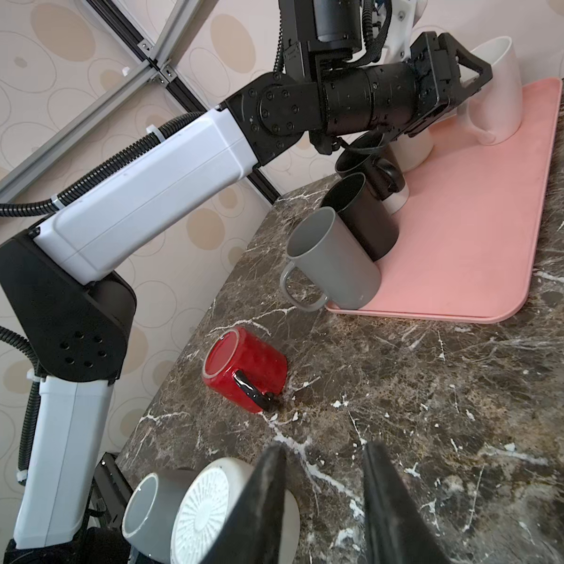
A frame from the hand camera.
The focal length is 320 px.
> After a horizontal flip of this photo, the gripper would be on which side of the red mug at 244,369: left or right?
left
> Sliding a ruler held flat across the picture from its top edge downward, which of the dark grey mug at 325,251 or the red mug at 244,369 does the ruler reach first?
the dark grey mug
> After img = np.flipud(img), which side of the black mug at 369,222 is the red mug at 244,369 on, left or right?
left
